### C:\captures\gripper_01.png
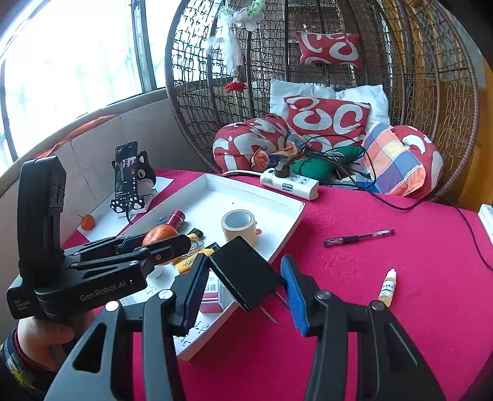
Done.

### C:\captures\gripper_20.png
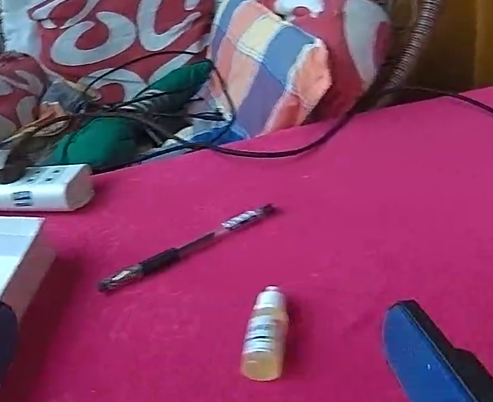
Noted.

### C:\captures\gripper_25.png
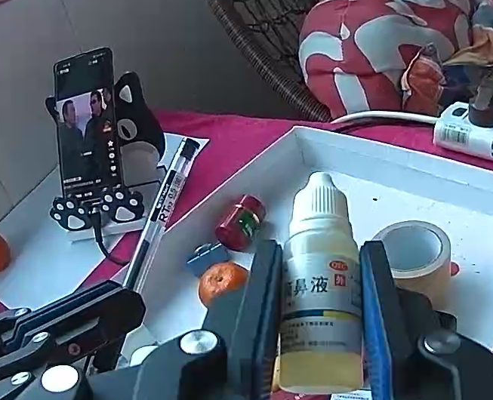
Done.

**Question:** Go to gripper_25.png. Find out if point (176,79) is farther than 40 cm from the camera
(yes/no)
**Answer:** Yes.

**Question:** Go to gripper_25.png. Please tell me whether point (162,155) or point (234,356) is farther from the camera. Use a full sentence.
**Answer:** Of point (162,155) and point (234,356), the one sitting further away is point (162,155).

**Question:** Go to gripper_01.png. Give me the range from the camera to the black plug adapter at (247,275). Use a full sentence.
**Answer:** Relative to the camera, the black plug adapter at (247,275) sits at a depth of 10.3 cm.

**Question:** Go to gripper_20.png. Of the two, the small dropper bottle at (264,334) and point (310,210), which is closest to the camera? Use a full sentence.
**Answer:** In the depth comparison of the small dropper bottle at (264,334) and point (310,210), the closer one is the small dropper bottle at (264,334).

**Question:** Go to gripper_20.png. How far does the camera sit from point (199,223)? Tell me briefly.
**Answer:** In camera coordinates, point (199,223) has a depth of 35.3 cm.

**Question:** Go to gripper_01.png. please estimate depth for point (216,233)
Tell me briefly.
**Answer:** The camera sees point (216,233) at a depth of 33.8 cm.

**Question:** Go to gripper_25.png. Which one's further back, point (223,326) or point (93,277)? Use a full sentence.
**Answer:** Of point (223,326) and point (93,277), the one with the larger depth is point (93,277).

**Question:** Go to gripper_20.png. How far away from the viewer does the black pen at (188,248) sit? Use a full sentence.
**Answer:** The black pen at (188,248) has a depth from the camera of 32.1 cm.

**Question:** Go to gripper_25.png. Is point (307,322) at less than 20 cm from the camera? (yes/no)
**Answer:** Yes.

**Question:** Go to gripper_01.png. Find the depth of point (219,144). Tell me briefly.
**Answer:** Measured from the camera, point (219,144) is 52.8 cm away.

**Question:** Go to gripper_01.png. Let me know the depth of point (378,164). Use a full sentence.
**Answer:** The estimated depth of point (378,164) from the camera is 43.1 cm.

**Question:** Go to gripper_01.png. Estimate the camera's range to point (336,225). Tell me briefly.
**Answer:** The distance from the camera to point (336,225) is 31.4 cm.

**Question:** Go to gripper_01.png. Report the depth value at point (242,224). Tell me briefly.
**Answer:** Point (242,224) is at a depth of 29.9 cm.

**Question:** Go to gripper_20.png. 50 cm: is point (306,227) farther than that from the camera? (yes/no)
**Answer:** No.

